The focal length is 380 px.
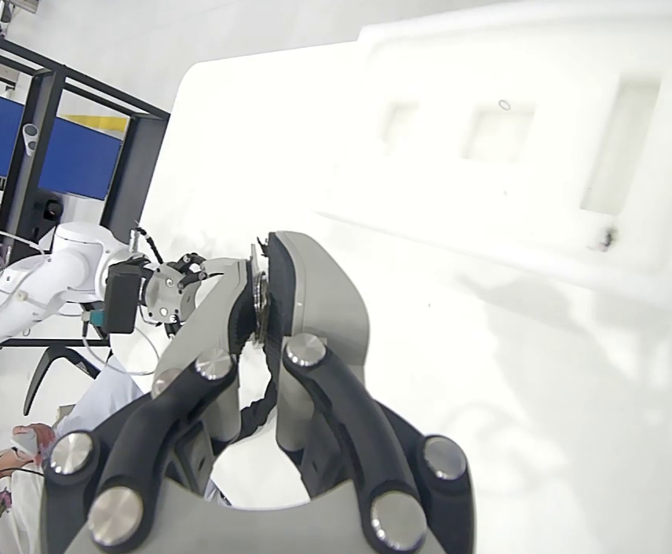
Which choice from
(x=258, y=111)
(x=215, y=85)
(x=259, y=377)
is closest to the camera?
(x=259, y=377)

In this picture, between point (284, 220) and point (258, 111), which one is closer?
point (284, 220)

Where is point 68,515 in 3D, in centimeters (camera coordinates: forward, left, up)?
(5.6, 4.4, -4.1)

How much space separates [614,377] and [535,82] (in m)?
0.223

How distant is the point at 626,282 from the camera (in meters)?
0.254

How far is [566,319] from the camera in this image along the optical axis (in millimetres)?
304

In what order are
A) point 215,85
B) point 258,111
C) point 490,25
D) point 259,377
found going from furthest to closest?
point 215,85 → point 258,111 → point 259,377 → point 490,25

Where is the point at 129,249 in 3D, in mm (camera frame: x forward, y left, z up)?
(449, 270, 34)

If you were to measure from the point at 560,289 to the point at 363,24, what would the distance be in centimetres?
123.0

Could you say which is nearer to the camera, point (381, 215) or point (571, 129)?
point (571, 129)

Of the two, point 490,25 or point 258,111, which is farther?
point 258,111

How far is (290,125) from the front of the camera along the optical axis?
486 mm

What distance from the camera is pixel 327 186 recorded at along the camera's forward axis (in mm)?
392

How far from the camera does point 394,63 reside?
0.367 meters

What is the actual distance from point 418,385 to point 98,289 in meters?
0.402

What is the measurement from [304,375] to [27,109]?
143.5 centimetres

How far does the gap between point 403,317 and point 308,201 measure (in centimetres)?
18.4

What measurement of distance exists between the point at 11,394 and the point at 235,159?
13.361 feet

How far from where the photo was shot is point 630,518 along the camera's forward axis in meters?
0.269

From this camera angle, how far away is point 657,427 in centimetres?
26.8

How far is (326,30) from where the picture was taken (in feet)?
4.218

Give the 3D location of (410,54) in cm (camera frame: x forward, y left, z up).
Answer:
(35.6, -7.1, 21.2)

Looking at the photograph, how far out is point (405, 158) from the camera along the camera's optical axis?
354mm
